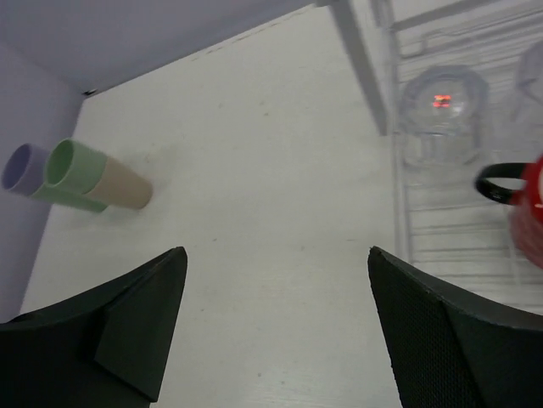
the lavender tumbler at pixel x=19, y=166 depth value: 56.5 cm
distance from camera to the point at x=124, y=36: 70.4 cm
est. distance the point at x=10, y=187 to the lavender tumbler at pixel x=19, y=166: 4.0 cm
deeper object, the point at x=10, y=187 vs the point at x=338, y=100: the point at x=10, y=187
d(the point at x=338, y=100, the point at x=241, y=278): 28.5 cm
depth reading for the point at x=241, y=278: 45.4 cm
